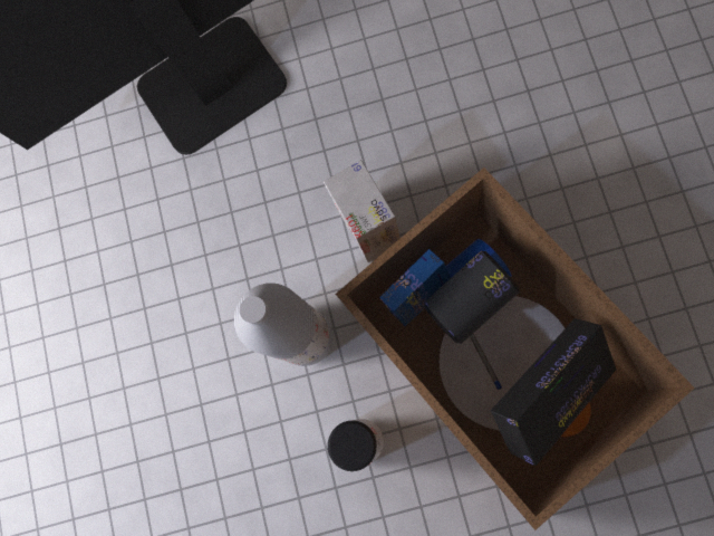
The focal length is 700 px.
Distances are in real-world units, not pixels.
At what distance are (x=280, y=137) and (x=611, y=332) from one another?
0.599 meters

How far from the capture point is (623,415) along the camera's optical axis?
3.138 feet

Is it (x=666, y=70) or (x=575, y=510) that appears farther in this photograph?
(x=666, y=70)

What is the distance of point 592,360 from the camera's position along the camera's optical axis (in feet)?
2.907

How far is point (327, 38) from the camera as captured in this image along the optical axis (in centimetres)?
117.9

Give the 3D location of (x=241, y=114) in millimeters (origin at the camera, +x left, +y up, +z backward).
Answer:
(190, 253, -1159)

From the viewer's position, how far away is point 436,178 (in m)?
1.109

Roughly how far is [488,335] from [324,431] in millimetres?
285

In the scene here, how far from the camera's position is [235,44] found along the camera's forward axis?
1185 millimetres

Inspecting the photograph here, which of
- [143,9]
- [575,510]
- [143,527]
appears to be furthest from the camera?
[143,527]

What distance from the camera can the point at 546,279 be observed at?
1.021m

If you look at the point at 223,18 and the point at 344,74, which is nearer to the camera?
the point at 223,18

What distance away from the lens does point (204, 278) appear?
112.0 cm

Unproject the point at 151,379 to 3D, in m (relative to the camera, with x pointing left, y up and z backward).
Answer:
(0.321, -0.173, -1.098)

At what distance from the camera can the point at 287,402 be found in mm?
1066

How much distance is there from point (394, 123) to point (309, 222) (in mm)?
213

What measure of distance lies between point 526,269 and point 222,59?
611mm
